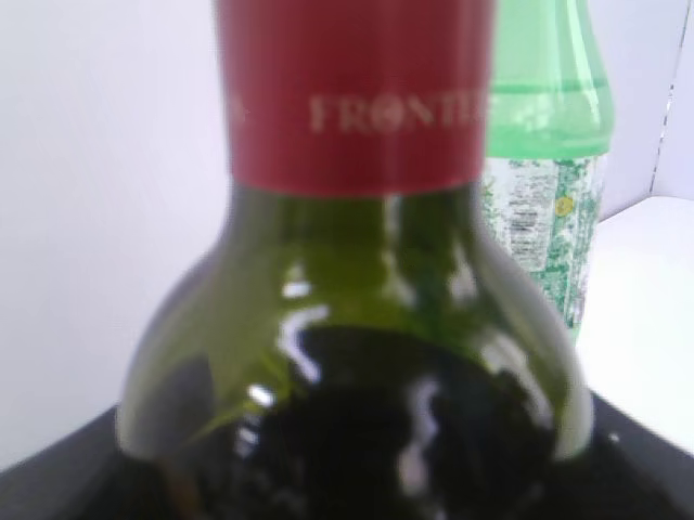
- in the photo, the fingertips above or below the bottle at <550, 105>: Below
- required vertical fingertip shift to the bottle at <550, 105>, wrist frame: 56 mm up
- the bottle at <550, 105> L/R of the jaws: Right
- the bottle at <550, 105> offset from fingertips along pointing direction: 57 mm
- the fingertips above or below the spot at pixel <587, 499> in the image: Above
